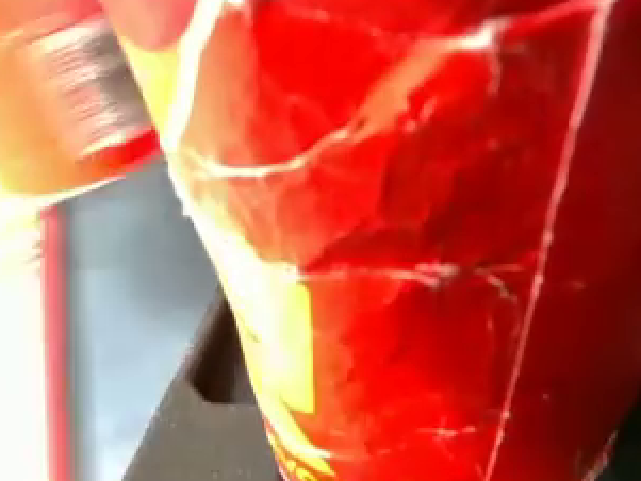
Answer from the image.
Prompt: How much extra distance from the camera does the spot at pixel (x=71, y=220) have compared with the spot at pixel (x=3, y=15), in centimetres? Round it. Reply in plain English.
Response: The camera's distance to the spot at pixel (x=71, y=220) is greater than its distance to the spot at pixel (x=3, y=15) by 14 centimetres.

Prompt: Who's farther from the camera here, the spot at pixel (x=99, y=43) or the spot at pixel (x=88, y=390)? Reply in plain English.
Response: Depth comparison of the spot at pixel (x=99, y=43) and the spot at pixel (x=88, y=390): the farther is the spot at pixel (x=88, y=390).

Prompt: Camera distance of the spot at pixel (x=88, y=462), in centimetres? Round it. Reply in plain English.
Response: The photo places the spot at pixel (x=88, y=462) at a depth of 24 centimetres.

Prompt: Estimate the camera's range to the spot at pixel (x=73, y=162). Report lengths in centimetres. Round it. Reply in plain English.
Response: The camera's distance to the spot at pixel (x=73, y=162) comes out to 20 centimetres.

